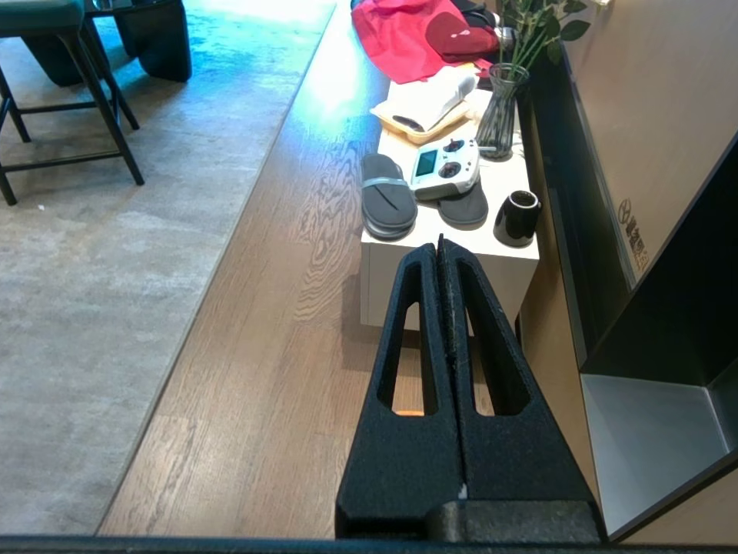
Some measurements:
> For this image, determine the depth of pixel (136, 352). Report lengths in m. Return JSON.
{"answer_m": 1.33}
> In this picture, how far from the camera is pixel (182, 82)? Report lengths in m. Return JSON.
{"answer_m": 2.25}
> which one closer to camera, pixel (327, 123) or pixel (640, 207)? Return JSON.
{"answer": "pixel (640, 207)"}
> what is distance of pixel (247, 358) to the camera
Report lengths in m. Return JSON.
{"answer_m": 1.33}
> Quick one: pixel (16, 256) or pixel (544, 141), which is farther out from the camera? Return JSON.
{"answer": "pixel (16, 256)"}
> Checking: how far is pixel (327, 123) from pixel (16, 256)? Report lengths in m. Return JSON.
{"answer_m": 1.19}
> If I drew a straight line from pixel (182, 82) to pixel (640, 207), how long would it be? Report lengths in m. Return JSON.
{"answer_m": 2.11}
